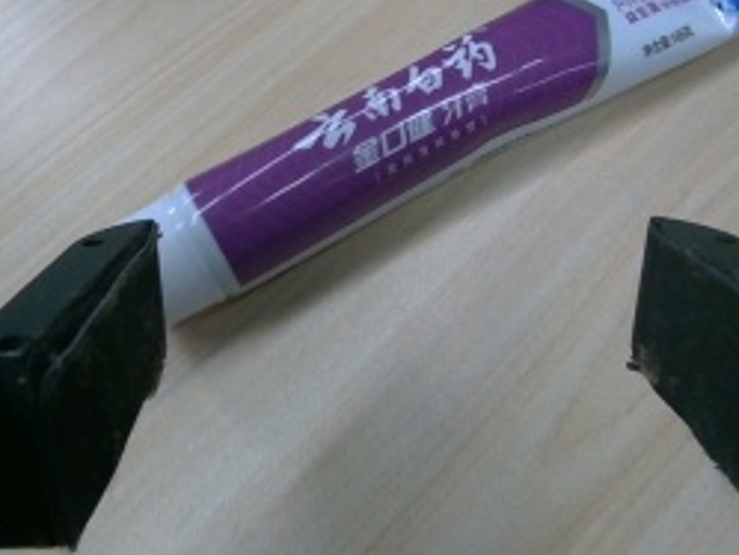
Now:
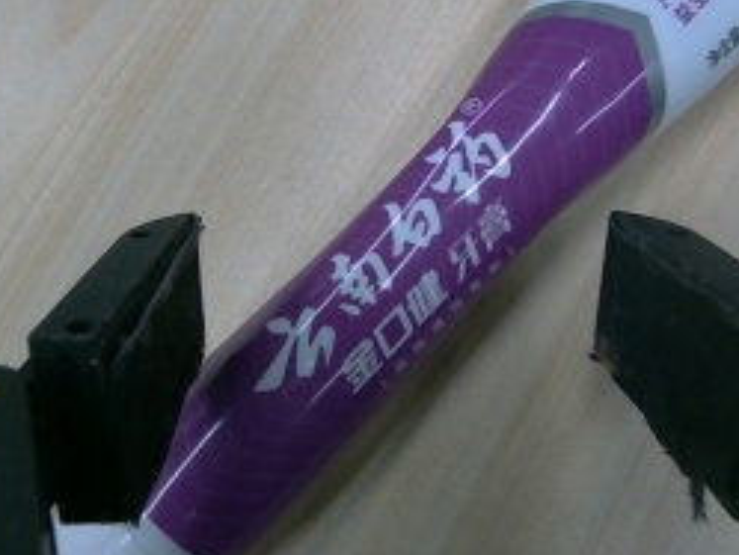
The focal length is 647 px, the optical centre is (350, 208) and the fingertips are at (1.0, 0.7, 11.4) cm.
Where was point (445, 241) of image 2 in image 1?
[441, 95]
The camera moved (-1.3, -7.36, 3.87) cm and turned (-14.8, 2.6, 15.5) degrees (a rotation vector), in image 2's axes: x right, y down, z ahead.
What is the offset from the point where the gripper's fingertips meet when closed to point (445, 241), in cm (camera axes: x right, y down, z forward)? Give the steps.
Match in image 1: (441, 95)
Lens distortion: small
Without the rotation = (441, 95) rotated by (14.8, -2.6, -15.5) degrees = (358, -105)
Shift in y = -105 - 241 = -346 px
Pixels from centre = -105 - 208 = -313 px
Depth = (focal length * move down - pixels from centre * move ahead) / shift = (647 * (-7.36) - (-313) * 3.87) / (-346) = (-4761.92 - (-1211.31)) / (-346) = -3550.61 / (-346) = 10.3 cm
Right of the camera = (x - centre x) * depth / focal length = (445 - 350) * 10.3 / 647 = 1.5 cm
Down from the camera = (y - centre y) * depth / focal length = (241 - 208) * 10.3 / 647 = 0.5 cm
Offset = (right, down, depth) - fingertips = (1.5, 0.5, 10.3) - (1.0, 0.7, 11.4) = (0.5, -0.2, -1.1) cm
Between the fingers? yes
